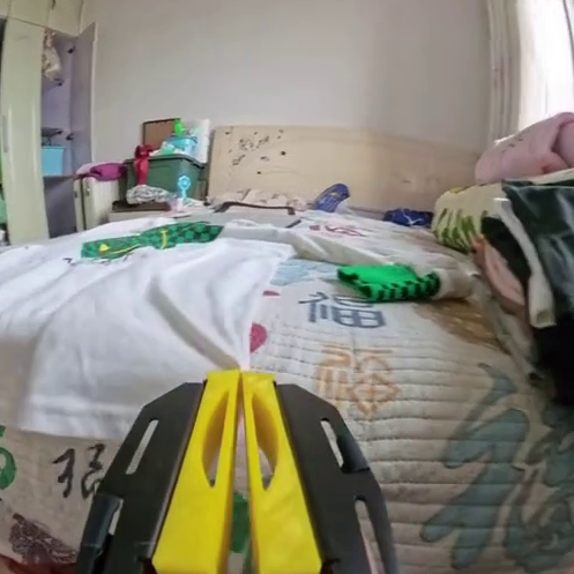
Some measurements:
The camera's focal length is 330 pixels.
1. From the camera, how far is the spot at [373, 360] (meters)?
About 0.307 m.
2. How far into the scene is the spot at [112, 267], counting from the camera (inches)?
About 18.6 in.
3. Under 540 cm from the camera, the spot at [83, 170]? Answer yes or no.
Yes.
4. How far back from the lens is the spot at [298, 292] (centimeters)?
About 47.1 cm.
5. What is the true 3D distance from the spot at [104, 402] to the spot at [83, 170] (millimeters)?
About 3519 mm.
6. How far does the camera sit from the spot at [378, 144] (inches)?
About 117.0 in.
